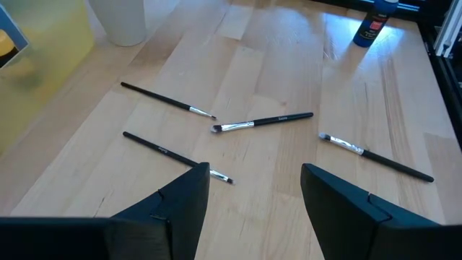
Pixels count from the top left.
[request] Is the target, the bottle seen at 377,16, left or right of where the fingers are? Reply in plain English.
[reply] To line up with the bottle seen at 377,16, the gripper must shift right.
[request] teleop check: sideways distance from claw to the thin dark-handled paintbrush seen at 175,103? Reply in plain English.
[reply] Laterally, the thin dark-handled paintbrush seen at 175,103 lies away from the gripper tips by 8.6cm to the left.
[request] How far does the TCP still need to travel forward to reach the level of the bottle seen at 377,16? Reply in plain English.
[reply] In the gripper's forward direction, the gap from the tips to the bottle seen at 377,16 measures 31.4cm.
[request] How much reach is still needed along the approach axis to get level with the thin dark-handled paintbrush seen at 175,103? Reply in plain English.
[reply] The approach-axis offset between the TCP and the thin dark-handled paintbrush seen at 175,103 is 20.2cm.
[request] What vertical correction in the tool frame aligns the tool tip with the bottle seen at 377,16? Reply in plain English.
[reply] Measured in the wrist cam image, the bottle seen at 377,16's vertical distance from the end effector's aim line is 10.2cm up.
